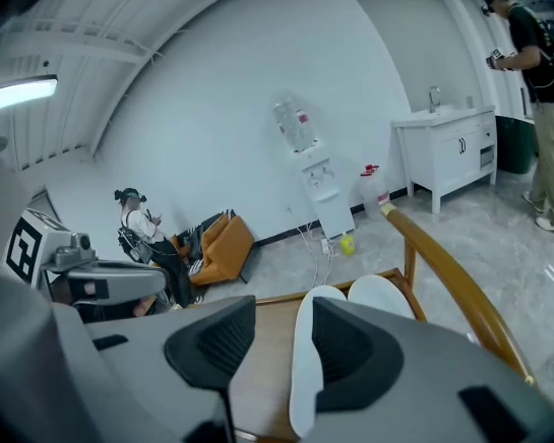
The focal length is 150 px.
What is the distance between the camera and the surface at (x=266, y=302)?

36.0 centimeters

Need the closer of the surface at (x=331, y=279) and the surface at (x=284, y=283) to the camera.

the surface at (x=331, y=279)

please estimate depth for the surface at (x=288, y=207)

166.3 centimeters

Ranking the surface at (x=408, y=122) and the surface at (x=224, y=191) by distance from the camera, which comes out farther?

the surface at (x=224, y=191)

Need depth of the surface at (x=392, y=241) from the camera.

102.5 centimeters

